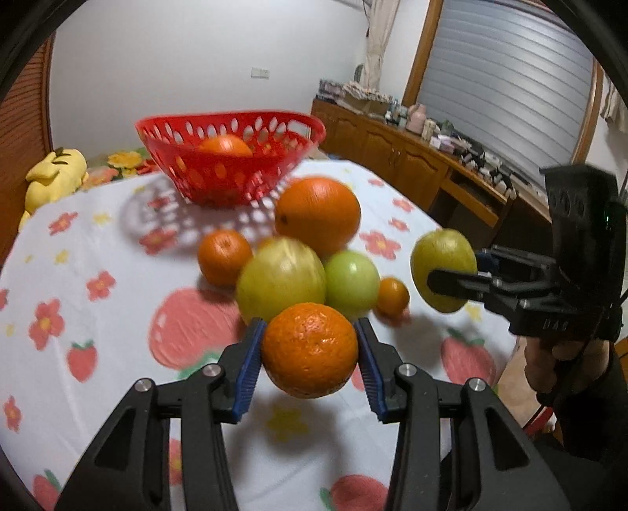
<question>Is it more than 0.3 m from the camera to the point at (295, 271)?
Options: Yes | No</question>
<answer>No</answer>
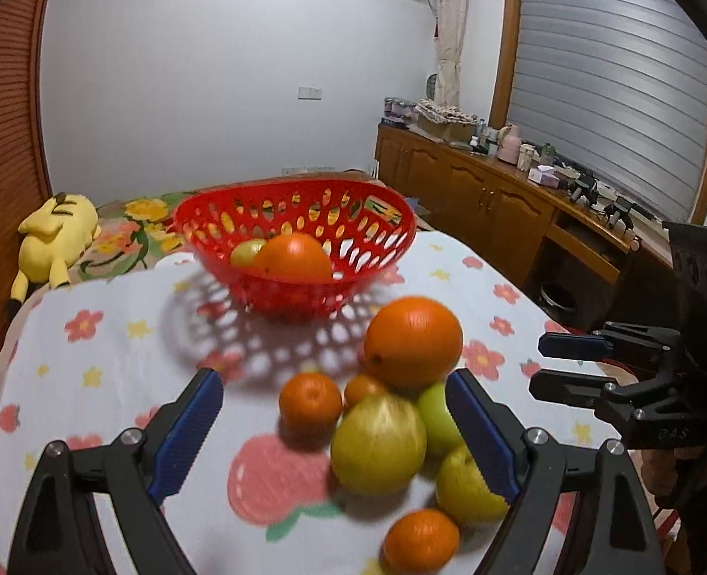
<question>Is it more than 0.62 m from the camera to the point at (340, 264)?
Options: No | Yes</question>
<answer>No</answer>
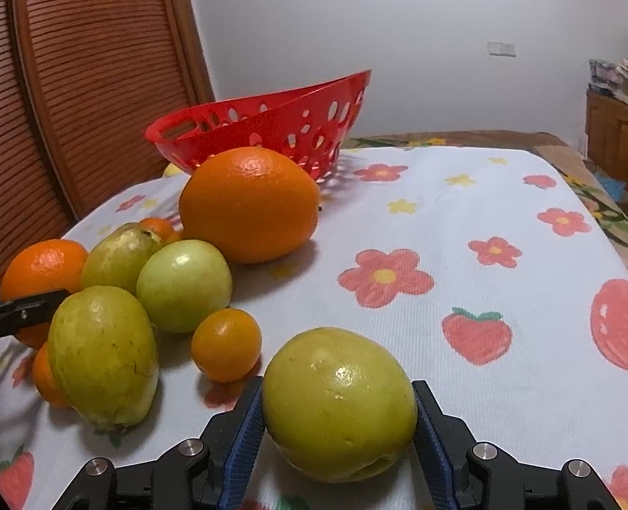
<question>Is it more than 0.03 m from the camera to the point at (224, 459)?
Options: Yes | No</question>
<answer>Yes</answer>
